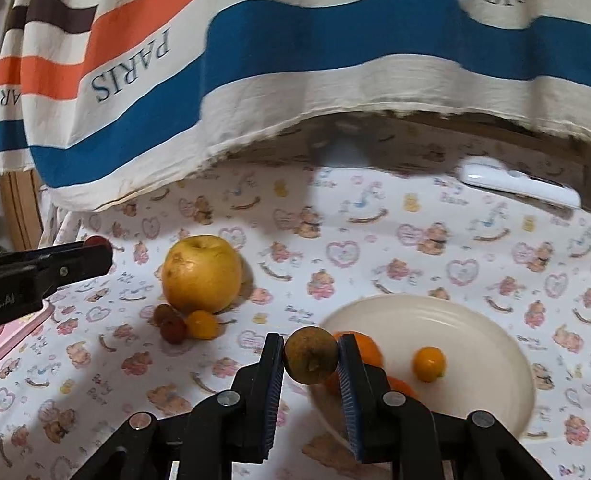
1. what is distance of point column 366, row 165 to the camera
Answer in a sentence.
The distance from the camera to point column 366, row 165 is 298 millimeters.
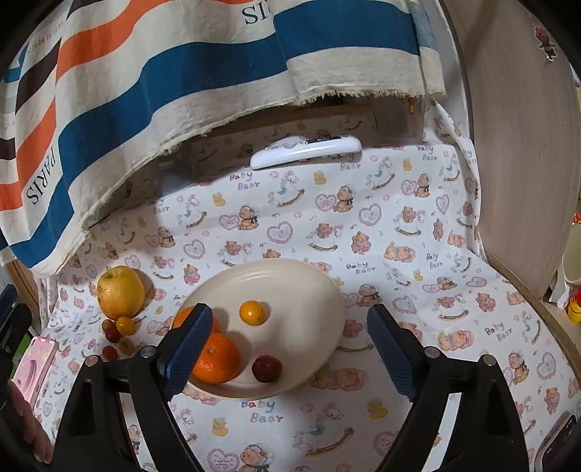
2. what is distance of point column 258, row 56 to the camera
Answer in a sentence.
The distance from the camera to point column 258, row 56 is 220 millimeters.
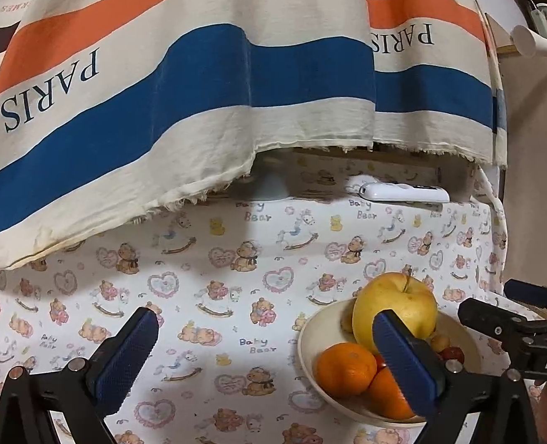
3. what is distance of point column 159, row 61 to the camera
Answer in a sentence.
The distance from the camera to point column 159, row 61 is 152 millimeters.
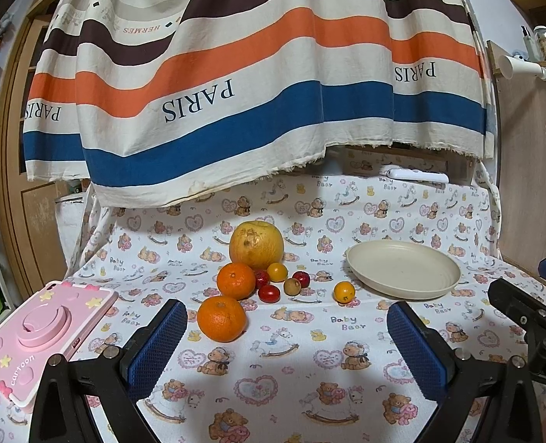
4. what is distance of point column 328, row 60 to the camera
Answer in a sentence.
The distance from the camera to point column 328, row 60 is 330 millimeters.
